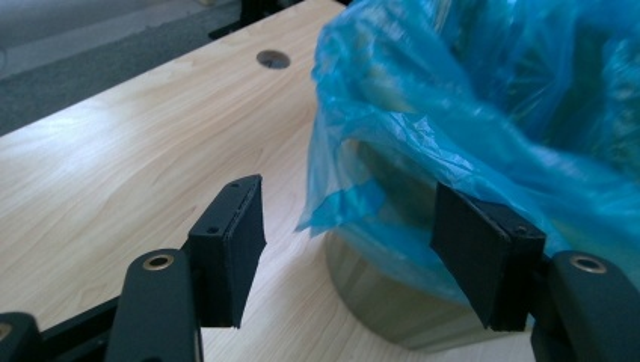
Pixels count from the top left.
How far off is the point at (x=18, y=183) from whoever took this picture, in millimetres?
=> 280 millimetres
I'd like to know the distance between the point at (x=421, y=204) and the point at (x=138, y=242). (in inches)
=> 9 inches
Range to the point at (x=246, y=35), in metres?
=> 0.50 metres
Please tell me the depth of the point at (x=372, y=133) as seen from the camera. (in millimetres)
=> 116 millimetres
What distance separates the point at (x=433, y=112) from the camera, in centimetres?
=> 13 centimetres
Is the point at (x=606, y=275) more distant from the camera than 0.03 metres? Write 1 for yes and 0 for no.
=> 1
